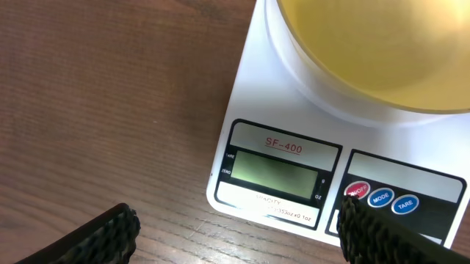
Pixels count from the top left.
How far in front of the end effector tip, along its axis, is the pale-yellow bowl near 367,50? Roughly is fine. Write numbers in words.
Seven centimetres.

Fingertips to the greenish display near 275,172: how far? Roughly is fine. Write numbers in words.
Six centimetres.

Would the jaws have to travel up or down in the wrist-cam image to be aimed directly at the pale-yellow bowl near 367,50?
Up.

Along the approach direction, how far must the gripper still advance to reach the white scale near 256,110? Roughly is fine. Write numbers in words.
Seven centimetres.

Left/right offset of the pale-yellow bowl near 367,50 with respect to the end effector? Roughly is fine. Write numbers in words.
Right seven centimetres.

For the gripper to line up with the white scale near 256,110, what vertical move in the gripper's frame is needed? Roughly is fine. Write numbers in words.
Up two centimetres.

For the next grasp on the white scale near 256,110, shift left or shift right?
Right.

